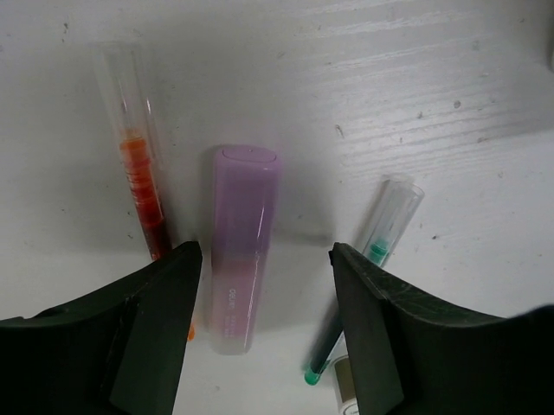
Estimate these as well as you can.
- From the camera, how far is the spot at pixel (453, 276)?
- approximately 7 inches
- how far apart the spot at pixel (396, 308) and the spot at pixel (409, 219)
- approximately 3 inches
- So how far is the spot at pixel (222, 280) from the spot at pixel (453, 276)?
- approximately 5 inches
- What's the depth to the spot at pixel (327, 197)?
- approximately 6 inches
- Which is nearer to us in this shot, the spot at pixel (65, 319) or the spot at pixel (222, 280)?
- the spot at pixel (65, 319)
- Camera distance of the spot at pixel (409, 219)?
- approximately 6 inches
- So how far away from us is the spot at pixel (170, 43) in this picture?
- approximately 4 inches
